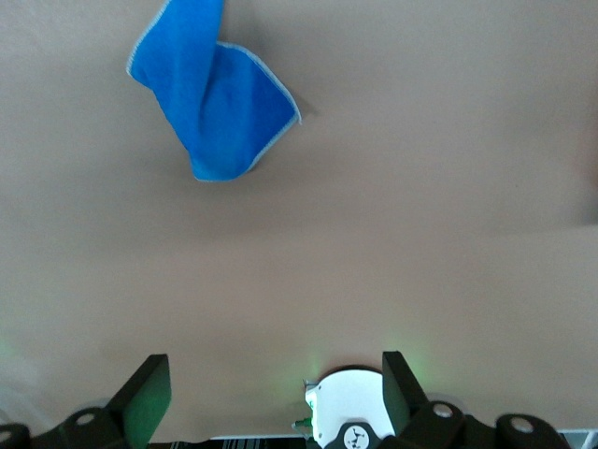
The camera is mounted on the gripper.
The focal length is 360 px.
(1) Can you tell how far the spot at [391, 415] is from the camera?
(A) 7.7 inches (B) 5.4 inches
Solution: (B)
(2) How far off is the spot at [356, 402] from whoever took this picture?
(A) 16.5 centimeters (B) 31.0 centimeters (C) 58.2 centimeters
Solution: (C)
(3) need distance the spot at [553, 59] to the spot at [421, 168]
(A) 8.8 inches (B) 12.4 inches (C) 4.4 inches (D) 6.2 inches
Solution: (D)
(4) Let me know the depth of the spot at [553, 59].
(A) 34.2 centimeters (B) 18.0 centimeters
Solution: (A)
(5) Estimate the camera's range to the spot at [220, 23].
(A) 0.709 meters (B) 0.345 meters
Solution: (B)
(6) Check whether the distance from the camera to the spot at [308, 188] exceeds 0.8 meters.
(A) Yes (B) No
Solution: (B)
